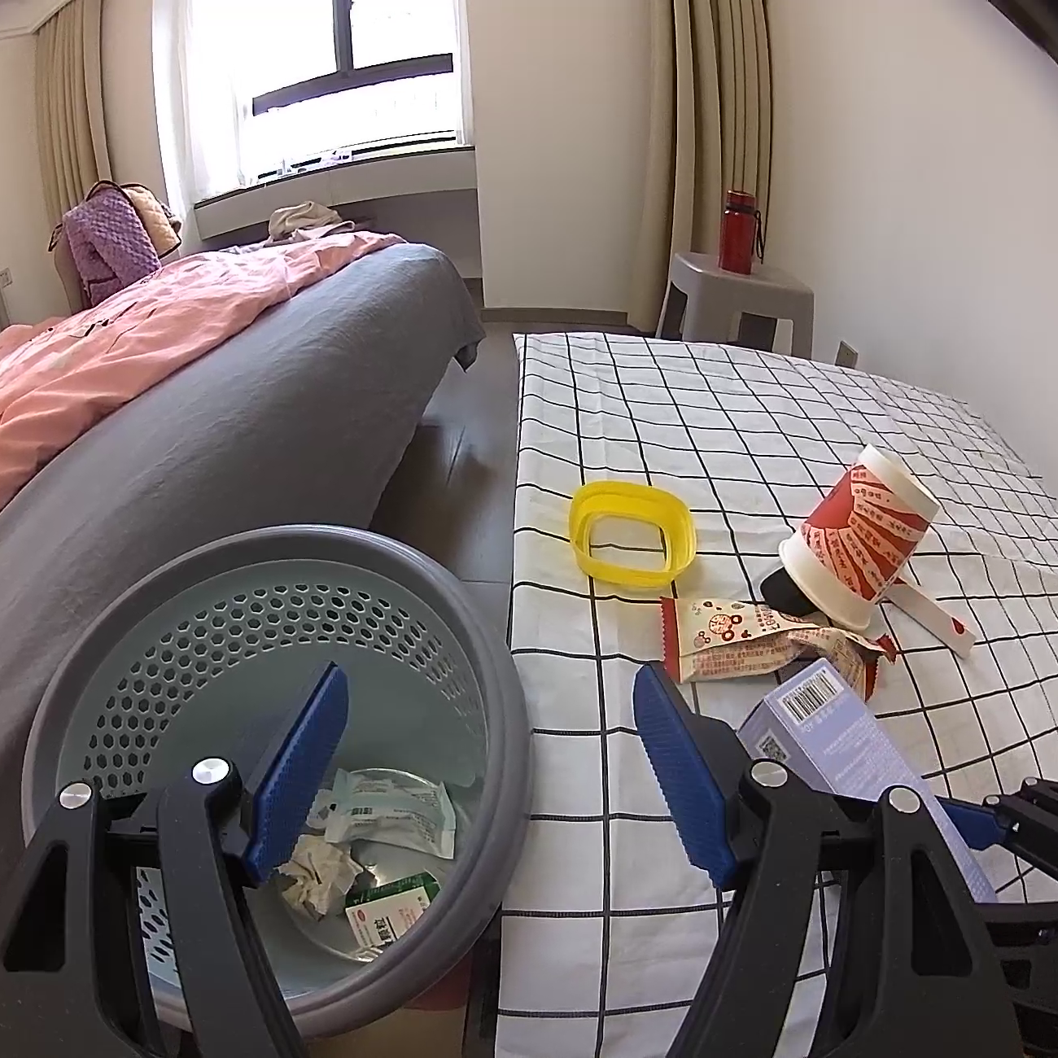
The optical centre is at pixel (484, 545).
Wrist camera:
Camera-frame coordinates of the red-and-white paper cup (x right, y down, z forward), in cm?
(17.5, -0.1, 20.1)
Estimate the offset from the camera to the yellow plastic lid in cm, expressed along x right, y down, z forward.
(9.5, -3.0, 28.9)
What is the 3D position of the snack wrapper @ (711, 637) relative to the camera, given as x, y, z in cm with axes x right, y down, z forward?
(10.3, 3.8, 21.6)
